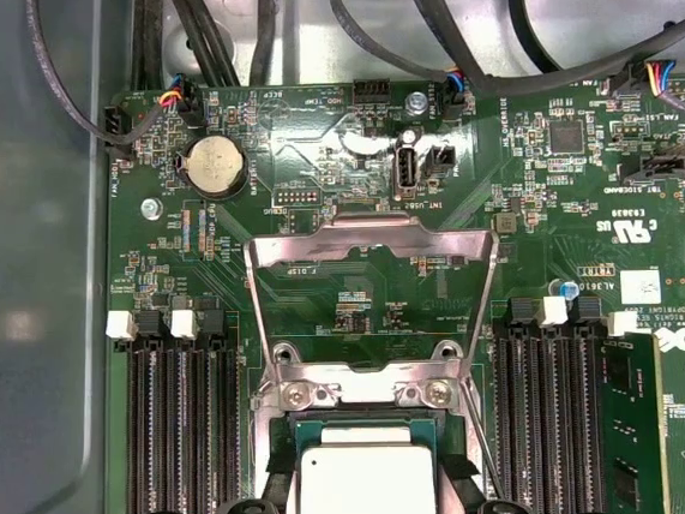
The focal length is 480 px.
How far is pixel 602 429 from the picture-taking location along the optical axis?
0.15 m

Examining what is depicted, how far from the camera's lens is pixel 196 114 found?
0.536 ft

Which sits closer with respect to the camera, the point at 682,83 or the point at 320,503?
the point at 320,503

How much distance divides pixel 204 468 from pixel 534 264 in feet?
0.43

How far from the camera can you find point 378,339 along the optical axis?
0.16 meters

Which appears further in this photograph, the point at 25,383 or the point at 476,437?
the point at 476,437

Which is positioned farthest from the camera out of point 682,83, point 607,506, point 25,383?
point 682,83

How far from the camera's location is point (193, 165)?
163mm

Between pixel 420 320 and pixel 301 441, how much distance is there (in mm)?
56

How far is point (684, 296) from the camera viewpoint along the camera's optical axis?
6.40 inches

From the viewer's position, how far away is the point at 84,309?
0.511 feet

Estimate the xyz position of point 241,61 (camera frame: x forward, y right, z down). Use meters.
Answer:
(0.190, -0.040, -0.078)

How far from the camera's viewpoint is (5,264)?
0.394ft

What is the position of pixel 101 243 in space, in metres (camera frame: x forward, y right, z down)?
(0.164, -0.085, -0.005)

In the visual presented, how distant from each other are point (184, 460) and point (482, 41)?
18.8 centimetres

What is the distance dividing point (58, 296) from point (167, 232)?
41 mm

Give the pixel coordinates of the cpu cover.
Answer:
(368, 243)

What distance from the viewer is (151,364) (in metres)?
0.16
